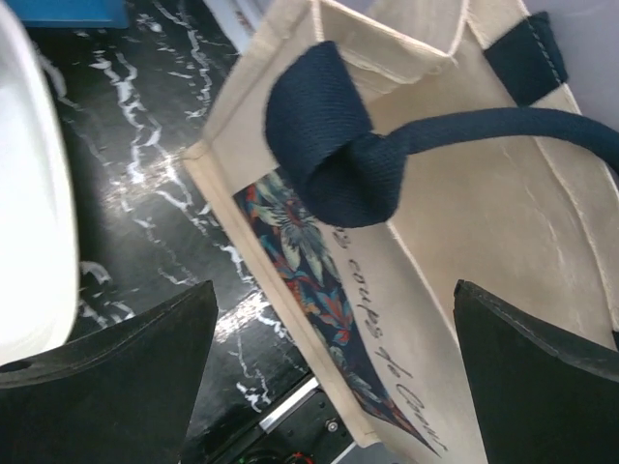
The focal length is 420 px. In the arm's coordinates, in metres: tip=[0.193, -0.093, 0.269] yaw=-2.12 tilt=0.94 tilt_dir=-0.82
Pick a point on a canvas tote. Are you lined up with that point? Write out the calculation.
Canvas tote: pixel (509, 242)
Spot straight below the gripper: (231, 261)
Offset right in the image ~ 0.172 m
Offset up in the image ~ 0.016 m
Image right, in the arm's axes = (cos(yaw), sin(yaw)) = (cos(-2.12), sin(-2.12)) = (-0.522, -0.853)
Image up, in the arm's axes = (-sin(yaw), cos(yaw)) = (0.853, -0.522)
Move = offset right * image right + offset up * image up = 0.172 * (-0.522, -0.853) + 0.016 * (0.853, -0.522) = (-0.076, -0.155) m
Goal = tip + move = (0.193, -0.093) + (-0.076, -0.155) = (0.117, -0.248) m
Length of the move = sqrt((-0.076)**2 + (-0.155)**2) = 0.173 m
Lined up (within 0.02 m)? 0.173 >= 0.02, so no
